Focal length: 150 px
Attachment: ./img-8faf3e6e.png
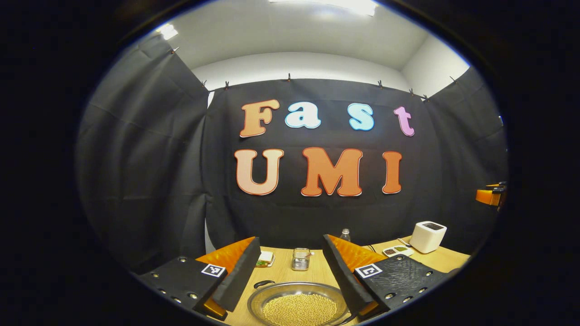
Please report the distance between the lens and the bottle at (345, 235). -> 53.3 cm
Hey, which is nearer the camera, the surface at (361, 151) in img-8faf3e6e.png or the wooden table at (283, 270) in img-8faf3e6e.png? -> the wooden table at (283, 270) in img-8faf3e6e.png
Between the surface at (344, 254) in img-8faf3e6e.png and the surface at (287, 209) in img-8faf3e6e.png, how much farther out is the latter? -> 74.3 cm
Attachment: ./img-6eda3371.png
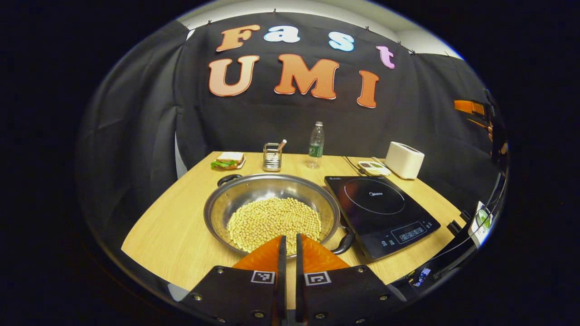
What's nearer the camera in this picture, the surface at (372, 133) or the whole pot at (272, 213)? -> the whole pot at (272, 213)
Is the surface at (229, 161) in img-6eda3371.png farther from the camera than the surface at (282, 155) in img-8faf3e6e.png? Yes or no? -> no
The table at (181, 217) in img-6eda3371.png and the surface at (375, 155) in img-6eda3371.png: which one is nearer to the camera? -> the table at (181, 217) in img-6eda3371.png
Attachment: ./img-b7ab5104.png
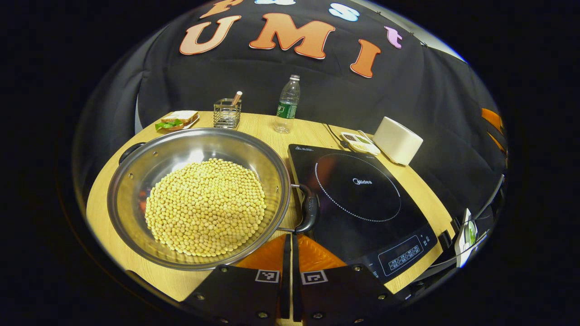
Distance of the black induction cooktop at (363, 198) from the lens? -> 21.7 cm
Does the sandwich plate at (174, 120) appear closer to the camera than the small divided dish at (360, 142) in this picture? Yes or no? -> yes
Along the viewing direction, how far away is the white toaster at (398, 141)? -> 45.6 cm
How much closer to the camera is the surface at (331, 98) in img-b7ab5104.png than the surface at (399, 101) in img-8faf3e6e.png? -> 16.8 cm
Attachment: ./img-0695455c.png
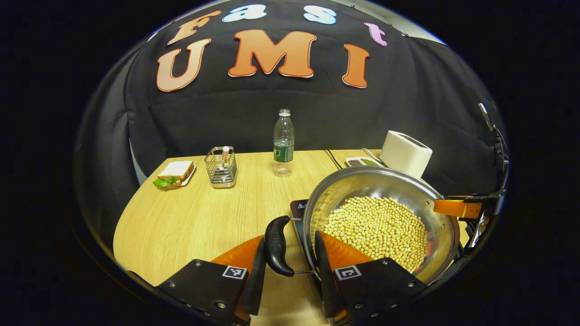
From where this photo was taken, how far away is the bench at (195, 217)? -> 27.7 cm
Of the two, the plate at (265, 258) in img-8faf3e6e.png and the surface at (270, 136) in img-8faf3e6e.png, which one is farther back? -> the surface at (270, 136) in img-8faf3e6e.png
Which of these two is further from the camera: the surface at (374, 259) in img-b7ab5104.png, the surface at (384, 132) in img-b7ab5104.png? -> the surface at (384, 132) in img-b7ab5104.png
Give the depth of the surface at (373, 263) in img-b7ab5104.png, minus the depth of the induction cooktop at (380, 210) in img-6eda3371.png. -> -18.7 cm
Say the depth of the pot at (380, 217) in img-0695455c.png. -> 19.6 cm
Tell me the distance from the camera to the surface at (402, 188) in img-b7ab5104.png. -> 26.8 cm
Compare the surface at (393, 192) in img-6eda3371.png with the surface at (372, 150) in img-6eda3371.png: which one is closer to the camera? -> the surface at (393, 192) in img-6eda3371.png
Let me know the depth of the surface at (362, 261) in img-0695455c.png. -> 7.1 cm
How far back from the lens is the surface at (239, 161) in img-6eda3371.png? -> 57.9 cm
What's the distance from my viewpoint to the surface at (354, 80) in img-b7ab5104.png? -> 59.8 cm
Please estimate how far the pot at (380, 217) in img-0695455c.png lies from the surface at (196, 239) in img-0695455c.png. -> 36.2 cm
